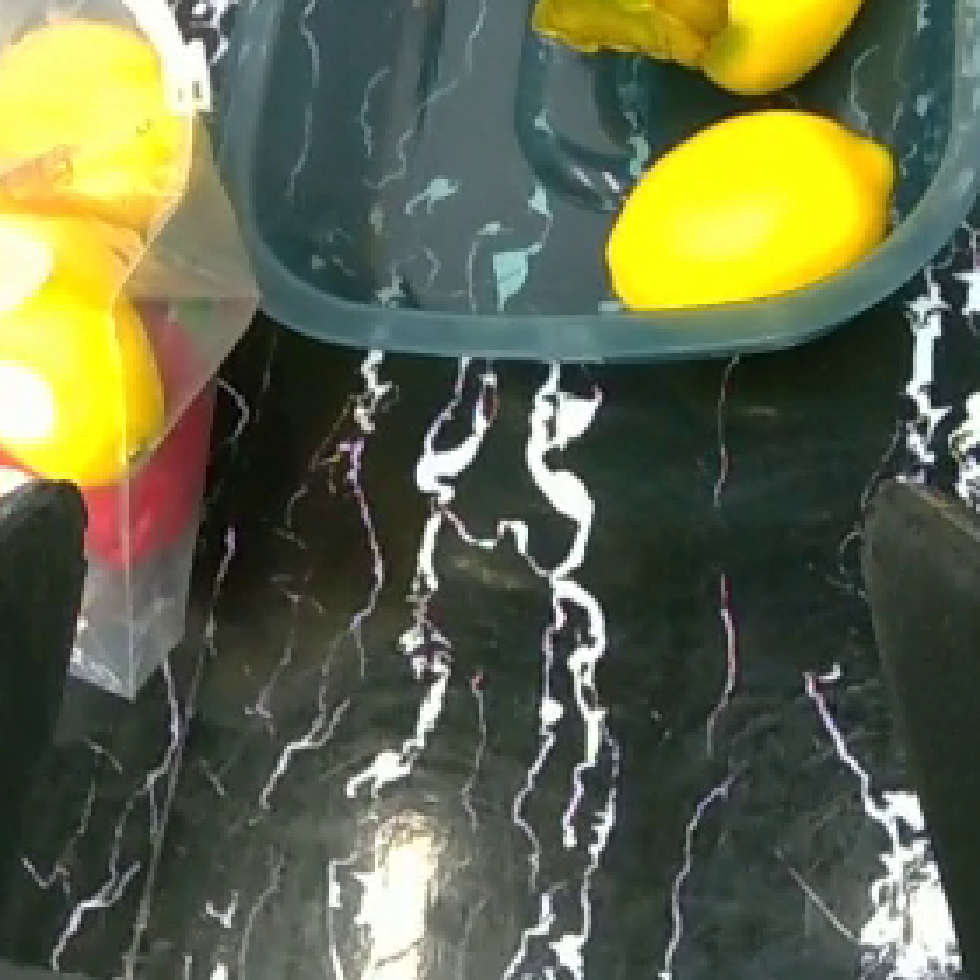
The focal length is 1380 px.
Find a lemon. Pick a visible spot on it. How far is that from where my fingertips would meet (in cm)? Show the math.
Where the fingertips would meet: pixel (470, 519), depth ≈ 14.9 cm
Lemon: pixel (771, 201), depth ≈ 40.3 cm
Forward = object depth - fingertip depth = 40.3 - 14.9 = 25.4 cm
Right of the fingertips ≈ 8.6 cm
Down from the fingertips ≈ -6.0 cm
Total distance = √(forward² + right² + down²) = √(25.4² + 8.6² + (-6.0)²) = 27.5 cm
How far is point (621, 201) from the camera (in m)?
0.495
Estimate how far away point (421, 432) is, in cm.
48.3
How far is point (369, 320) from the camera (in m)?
0.415
